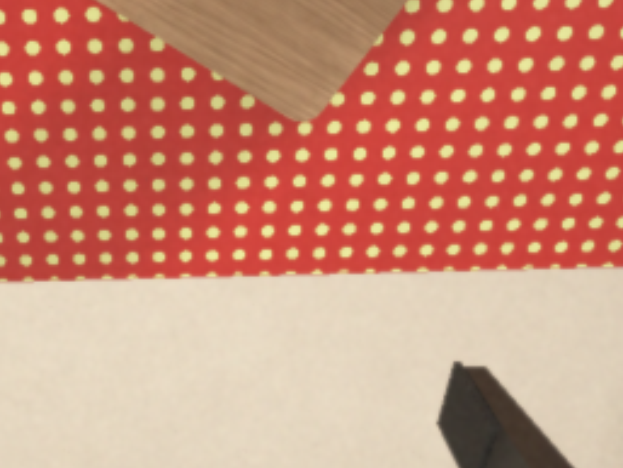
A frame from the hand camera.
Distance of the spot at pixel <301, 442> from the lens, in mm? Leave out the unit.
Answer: 1430
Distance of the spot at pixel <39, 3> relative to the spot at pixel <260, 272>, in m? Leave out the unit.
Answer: 0.154
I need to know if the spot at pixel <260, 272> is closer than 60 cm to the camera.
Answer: yes
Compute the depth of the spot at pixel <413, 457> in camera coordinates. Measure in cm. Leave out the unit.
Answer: 150.6
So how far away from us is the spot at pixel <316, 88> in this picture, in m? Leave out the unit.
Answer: 0.298
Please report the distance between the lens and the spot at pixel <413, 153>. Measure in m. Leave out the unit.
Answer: 0.326
